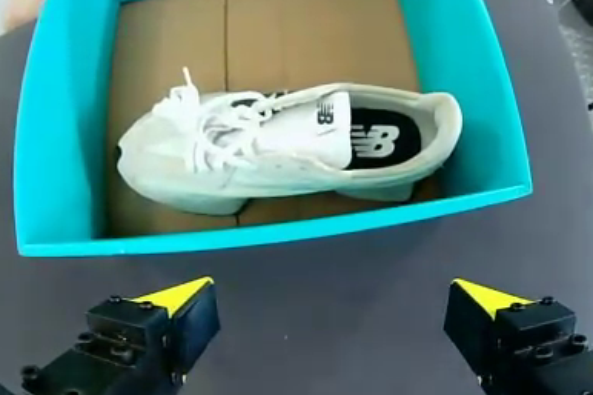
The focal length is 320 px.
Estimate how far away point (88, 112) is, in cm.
25.2
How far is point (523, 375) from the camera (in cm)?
5.5
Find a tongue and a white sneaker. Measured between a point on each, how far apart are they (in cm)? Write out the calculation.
Tongue: at (314, 131), depth ≈ 21.1 cm
White sneaker: at (208, 154), depth ≈ 22.0 cm
Difference across the image ≈ 7.8 cm
Depth difference = 22.0 - 21.1 = 0.9 cm
Distance = sqrt(difference across the image^2 + depth difference^2) = sqrt(7.8^2 + 0.9^2) = 7.9 cm
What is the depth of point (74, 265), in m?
0.27
